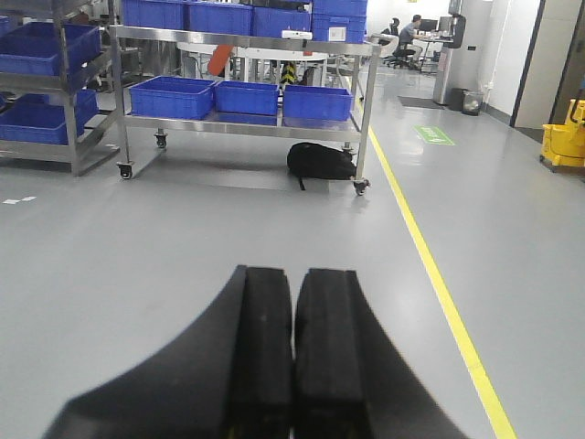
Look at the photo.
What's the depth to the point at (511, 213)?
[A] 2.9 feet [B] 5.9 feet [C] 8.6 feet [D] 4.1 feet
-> [C]
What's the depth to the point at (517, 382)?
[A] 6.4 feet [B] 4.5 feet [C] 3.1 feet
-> [B]
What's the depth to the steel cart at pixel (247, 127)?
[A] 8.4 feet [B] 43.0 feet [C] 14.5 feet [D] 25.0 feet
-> [A]
